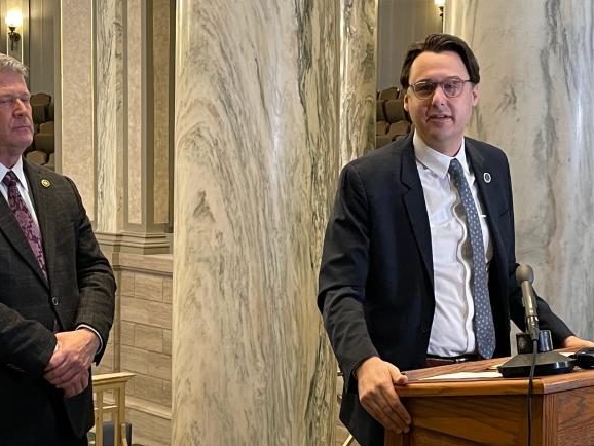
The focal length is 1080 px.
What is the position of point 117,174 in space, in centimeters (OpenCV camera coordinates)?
(-200, -54, 1198)

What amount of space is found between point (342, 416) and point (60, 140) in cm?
1031

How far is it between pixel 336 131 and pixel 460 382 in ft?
8.68

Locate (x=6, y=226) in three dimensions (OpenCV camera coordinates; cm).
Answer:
(-80, 1, 296)

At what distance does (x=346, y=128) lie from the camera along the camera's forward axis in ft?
29.8

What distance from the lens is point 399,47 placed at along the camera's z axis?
13700mm

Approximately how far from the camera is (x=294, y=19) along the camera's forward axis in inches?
175

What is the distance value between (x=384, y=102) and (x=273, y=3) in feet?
29.9

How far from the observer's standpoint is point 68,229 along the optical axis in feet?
10.4

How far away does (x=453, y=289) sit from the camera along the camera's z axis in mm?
2811

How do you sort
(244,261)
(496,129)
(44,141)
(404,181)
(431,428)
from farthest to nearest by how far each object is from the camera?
(44,141), (244,261), (496,129), (404,181), (431,428)

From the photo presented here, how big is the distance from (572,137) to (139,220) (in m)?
8.68

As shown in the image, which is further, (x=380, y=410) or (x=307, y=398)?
(x=307, y=398)

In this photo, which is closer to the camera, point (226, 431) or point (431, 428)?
point (431, 428)

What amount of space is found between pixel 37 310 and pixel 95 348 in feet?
0.64

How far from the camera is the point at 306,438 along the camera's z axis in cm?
459

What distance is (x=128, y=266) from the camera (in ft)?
38.6

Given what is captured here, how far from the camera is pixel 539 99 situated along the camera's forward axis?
346 cm

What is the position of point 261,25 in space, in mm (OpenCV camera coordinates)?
(-144, -800, 4379)

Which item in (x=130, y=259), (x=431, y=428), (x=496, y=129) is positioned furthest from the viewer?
(x=130, y=259)

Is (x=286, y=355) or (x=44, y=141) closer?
(x=286, y=355)

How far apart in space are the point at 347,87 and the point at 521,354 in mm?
6984

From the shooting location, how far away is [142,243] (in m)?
11.6
